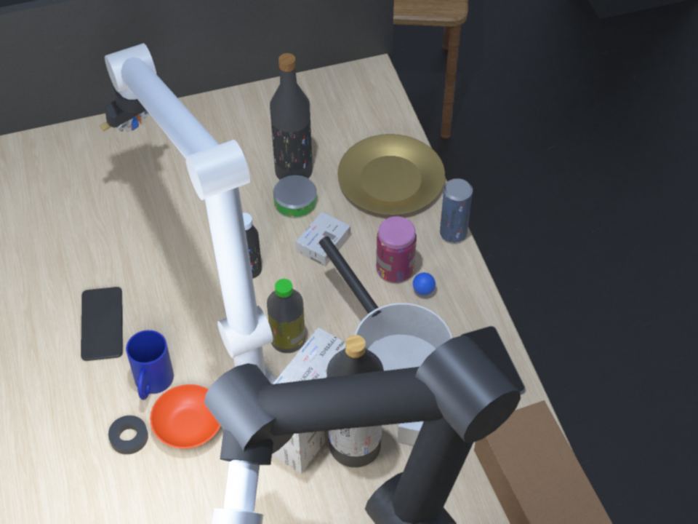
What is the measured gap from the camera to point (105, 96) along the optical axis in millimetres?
2409

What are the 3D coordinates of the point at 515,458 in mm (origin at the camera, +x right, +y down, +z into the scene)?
(265, 311, 1853)

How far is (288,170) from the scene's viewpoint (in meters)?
2.294

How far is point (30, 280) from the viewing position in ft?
7.167

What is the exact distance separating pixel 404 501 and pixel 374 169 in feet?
2.871

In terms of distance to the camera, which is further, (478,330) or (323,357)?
(478,330)

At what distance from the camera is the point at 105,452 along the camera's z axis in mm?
1968

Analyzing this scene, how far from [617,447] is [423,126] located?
45.36 inches

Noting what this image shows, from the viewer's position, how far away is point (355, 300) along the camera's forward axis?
215.4cm

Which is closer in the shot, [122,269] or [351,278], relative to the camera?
[351,278]

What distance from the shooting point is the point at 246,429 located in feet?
5.221

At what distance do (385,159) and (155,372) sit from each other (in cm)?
67.7

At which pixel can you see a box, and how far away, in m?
(319, 231), 2.213 m

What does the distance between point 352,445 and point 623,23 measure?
230.8 centimetres

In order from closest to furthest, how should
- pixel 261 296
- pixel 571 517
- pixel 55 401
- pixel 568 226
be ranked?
pixel 571 517, pixel 55 401, pixel 261 296, pixel 568 226

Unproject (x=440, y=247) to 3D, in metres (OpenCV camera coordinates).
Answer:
(0.174, -0.028, 2.229)

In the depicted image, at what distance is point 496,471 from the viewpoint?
1.876 m

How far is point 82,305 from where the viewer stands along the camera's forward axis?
7.021 feet

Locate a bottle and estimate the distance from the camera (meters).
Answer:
(286,317), 1.996 meters
